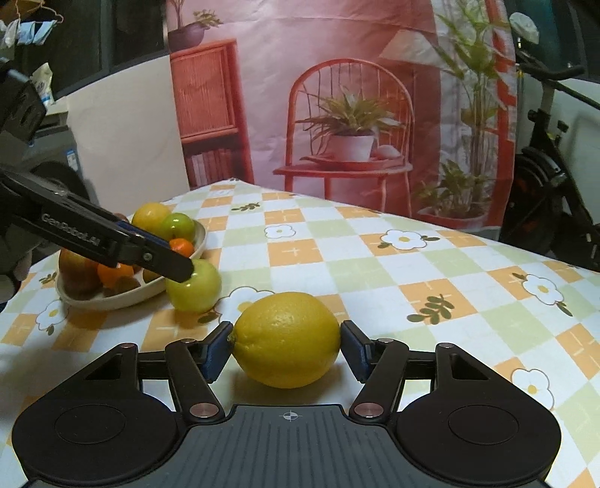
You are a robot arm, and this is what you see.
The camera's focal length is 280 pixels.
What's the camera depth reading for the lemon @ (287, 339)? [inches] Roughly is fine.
4 in
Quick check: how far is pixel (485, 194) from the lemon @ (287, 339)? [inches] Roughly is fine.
45 in
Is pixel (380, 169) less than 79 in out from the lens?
yes
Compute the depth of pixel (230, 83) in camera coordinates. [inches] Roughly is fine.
27 in
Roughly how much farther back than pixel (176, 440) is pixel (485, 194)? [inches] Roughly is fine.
33 in
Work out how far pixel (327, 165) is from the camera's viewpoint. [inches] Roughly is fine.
33 in
